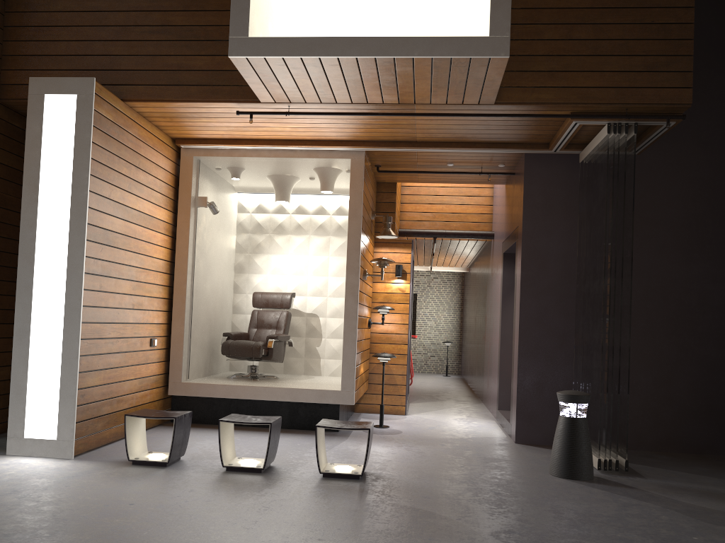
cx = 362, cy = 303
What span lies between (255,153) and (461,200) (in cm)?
393

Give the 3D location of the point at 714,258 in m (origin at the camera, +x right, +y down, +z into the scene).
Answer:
(3.59, -0.45, 6.39)

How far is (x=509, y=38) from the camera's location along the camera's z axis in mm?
4341

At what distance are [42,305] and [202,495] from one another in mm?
2196

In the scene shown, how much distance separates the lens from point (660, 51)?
515 centimetres

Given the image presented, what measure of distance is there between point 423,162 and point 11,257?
4402 mm

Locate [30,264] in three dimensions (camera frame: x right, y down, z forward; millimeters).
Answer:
(-2688, -314, 5082)

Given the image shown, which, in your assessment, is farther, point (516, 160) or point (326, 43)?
point (516, 160)

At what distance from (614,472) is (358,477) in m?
2.26

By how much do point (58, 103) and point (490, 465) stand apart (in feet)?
15.4

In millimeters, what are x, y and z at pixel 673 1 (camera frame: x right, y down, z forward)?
(2558, -2478, 5155)

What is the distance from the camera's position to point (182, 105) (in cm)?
563

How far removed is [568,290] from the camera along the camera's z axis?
652cm

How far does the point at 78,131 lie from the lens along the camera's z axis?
200 inches

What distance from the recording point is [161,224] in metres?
6.48

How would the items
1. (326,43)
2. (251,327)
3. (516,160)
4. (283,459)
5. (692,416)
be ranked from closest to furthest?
(326,43)
(283,459)
(692,416)
(516,160)
(251,327)

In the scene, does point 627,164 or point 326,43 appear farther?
point 627,164

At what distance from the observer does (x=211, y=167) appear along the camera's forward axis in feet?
24.0

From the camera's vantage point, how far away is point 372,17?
6195 millimetres

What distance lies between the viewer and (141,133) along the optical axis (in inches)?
234

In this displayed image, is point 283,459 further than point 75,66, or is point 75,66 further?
point 75,66

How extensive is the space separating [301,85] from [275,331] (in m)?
3.54

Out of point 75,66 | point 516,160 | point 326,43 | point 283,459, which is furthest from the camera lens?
point 516,160
